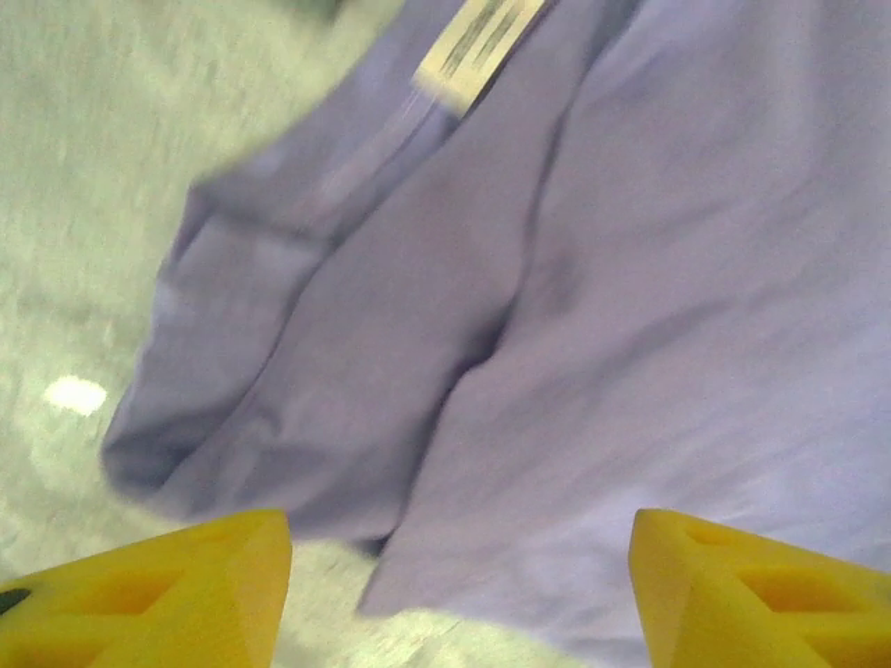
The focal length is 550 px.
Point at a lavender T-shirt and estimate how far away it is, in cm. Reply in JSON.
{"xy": [627, 350], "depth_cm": 17.8}
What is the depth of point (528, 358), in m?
0.170
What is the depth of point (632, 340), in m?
0.177
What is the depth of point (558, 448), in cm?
18.1
